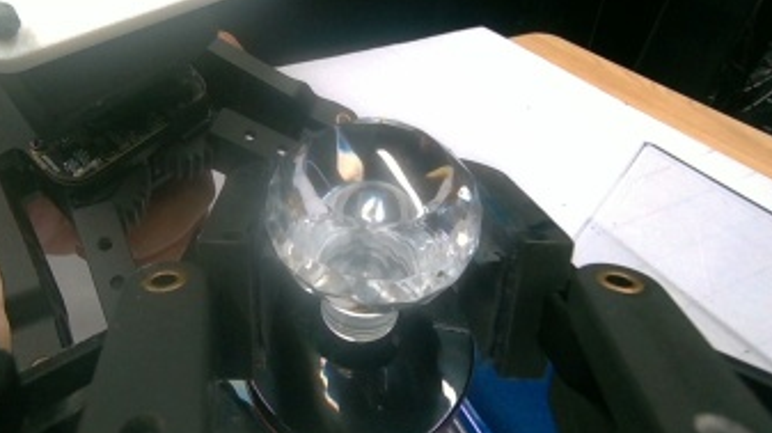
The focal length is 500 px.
Set the gripper width for the faceted crystal knob: how wide is it? Answer in centimeters. Leave out the unit.

3.3

Tell me the distance between the camera and the faceted crystal knob. Answer in centimeters. Leave out the unit.

7.6

